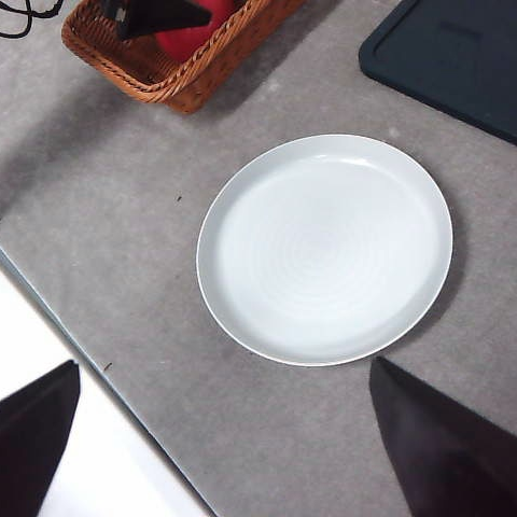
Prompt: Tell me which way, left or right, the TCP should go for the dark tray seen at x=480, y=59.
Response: right

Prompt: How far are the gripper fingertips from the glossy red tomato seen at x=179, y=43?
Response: 15.9 inches

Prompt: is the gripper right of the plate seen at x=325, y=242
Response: no

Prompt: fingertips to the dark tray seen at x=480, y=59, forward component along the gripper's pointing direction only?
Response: 12.1 inches

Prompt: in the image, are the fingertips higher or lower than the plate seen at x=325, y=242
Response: lower

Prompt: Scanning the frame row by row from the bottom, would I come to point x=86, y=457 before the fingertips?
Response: yes

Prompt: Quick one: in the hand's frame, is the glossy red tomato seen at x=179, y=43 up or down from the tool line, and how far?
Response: 3.7 inches up

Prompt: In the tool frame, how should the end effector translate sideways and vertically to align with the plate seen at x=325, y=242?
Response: 3.0 inches right; 2.0 inches down

